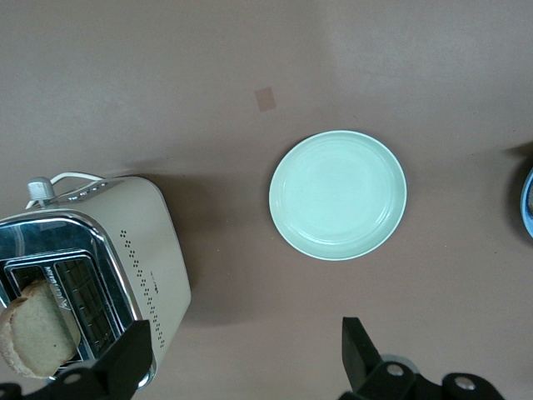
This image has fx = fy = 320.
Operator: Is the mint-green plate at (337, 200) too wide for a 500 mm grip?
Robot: No.
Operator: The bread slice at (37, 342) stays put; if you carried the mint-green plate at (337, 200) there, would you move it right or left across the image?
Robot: Left.
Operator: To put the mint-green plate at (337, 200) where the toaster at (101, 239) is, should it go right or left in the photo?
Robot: Left.
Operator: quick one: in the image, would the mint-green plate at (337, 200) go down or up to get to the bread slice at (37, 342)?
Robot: Down.
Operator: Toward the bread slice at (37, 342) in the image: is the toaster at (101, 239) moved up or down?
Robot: Down.
